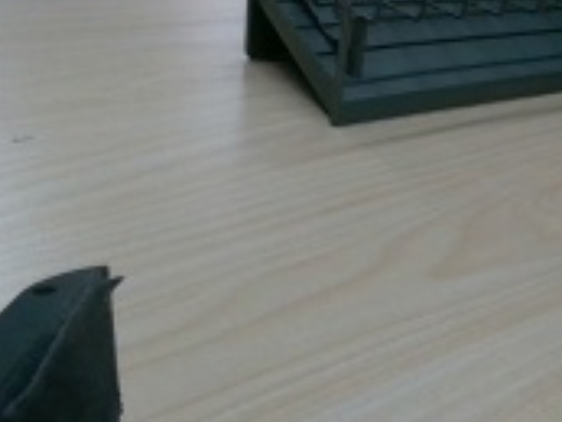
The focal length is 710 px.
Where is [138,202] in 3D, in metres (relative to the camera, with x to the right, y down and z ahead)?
(-0.055, -0.003, 0.275)

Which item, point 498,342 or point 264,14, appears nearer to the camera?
point 498,342

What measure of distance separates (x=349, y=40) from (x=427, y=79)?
0.053 meters

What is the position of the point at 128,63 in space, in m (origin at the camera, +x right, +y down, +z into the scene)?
(-0.084, -0.081, 0.398)

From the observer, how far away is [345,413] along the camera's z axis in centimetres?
19.2

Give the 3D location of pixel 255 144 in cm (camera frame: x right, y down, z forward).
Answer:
(-1.2, -3.0, 32.9)

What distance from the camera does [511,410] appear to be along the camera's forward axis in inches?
7.85

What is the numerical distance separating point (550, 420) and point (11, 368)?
0.170 metres

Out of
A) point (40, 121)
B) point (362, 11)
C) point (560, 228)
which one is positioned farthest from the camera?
point (362, 11)

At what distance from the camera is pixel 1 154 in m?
0.296

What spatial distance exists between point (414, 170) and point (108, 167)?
0.135 meters

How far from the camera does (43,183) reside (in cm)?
28.0

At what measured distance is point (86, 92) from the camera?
35.8cm

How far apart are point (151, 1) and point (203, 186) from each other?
10.12 inches

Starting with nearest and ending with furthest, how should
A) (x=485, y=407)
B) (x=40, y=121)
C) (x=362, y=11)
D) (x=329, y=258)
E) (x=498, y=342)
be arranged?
(x=485, y=407)
(x=498, y=342)
(x=329, y=258)
(x=40, y=121)
(x=362, y=11)

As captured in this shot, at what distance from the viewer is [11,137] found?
310mm

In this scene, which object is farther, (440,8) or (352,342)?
(440,8)

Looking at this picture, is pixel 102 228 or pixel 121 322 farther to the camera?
pixel 102 228

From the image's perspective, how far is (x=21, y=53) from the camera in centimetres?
39.3

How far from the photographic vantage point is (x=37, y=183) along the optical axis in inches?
10.99

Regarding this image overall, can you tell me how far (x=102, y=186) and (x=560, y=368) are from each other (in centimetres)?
18.2

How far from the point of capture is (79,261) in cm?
24.1
